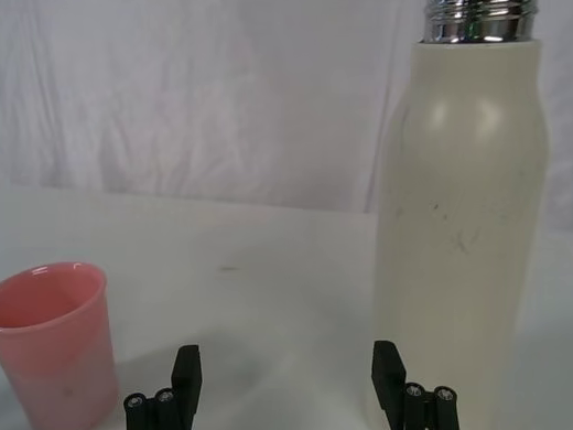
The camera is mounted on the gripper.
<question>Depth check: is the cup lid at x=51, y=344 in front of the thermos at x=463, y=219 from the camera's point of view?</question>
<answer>no</answer>
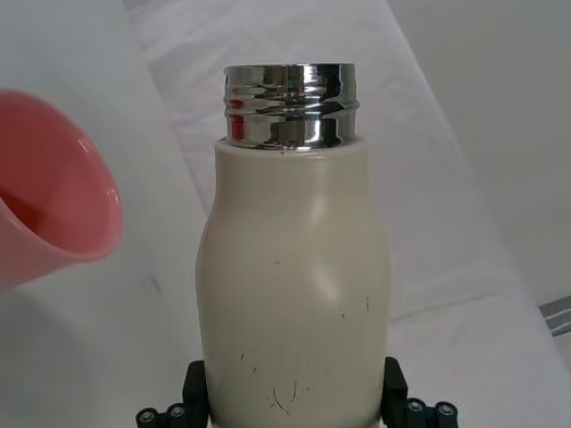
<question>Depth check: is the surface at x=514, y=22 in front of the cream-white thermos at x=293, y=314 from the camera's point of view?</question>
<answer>no</answer>
